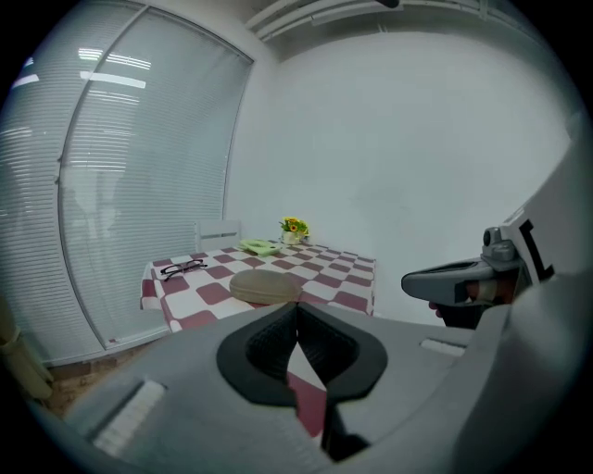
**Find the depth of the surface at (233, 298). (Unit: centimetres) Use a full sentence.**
The camera depth at the surface at (233, 298) is 27.7 centimeters.

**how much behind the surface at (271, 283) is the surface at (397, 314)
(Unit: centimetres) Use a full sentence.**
The surface at (397, 314) is more remote from the camera than the surface at (271, 283) by 36.1 centimeters.

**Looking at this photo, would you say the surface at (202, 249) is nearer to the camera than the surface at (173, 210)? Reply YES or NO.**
NO

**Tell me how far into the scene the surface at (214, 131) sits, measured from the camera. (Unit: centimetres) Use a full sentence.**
Seen from the camera, the surface at (214, 131) lies at a depth of 75.4 centimeters.

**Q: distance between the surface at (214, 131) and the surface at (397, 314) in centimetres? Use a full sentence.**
Going straight from the surface at (214, 131) to the surface at (397, 314) covers 164.3 centimeters.

